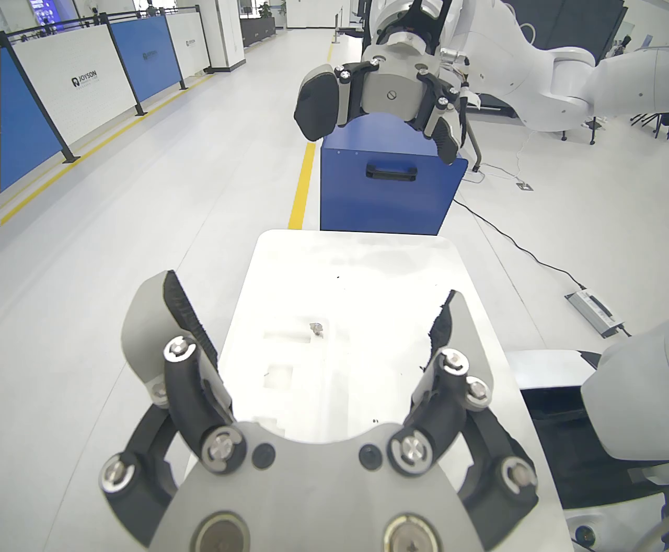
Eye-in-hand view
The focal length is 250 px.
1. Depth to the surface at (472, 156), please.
252 cm.
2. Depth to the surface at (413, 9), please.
22 cm.
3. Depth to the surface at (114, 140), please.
276 cm.
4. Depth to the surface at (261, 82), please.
430 cm.
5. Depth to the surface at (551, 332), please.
123 cm.
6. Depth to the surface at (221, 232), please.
170 cm.
